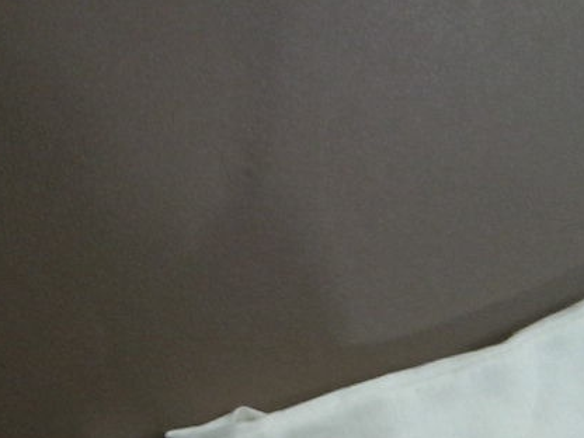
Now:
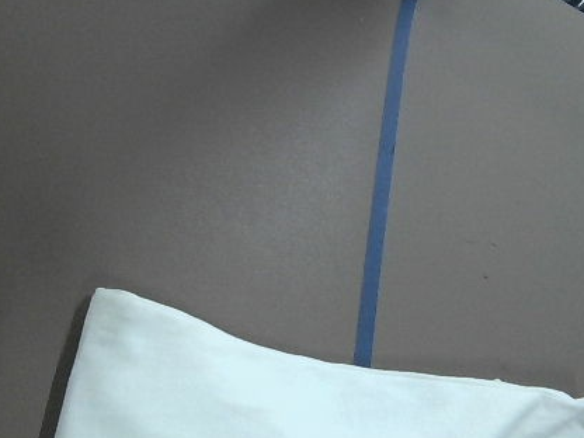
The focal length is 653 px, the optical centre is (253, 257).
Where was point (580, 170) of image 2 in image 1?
out of view
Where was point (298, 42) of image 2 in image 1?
out of view
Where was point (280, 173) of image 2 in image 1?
out of view
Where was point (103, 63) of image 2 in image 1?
out of view
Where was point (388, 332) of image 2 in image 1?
out of view
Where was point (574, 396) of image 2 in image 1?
out of view
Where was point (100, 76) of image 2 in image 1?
out of view
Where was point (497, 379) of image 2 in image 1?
out of view
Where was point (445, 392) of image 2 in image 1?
out of view
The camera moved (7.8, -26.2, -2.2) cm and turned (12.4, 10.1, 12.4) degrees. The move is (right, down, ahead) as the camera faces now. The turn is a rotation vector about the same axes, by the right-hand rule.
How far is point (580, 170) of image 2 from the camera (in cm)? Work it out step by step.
In image 1: out of view, so can't triangulate
Depth by eye ≈ 41.7 cm
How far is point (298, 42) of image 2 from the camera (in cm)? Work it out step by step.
In image 1: out of view, so can't triangulate
Depth by eye ≈ 34.3 cm
